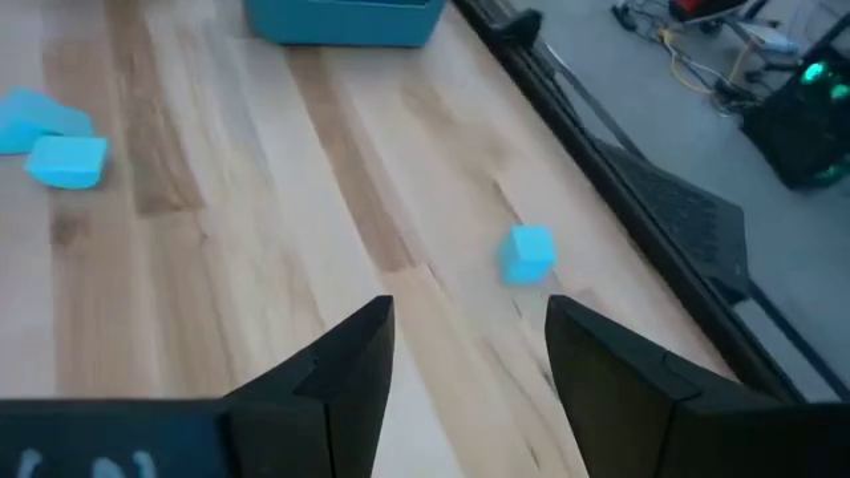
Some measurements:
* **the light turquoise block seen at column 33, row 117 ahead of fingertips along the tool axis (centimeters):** 19
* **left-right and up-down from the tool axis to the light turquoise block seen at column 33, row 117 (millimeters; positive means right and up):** [-265, 35]
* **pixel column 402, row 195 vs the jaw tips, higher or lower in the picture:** higher
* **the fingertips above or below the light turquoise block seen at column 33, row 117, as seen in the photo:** below
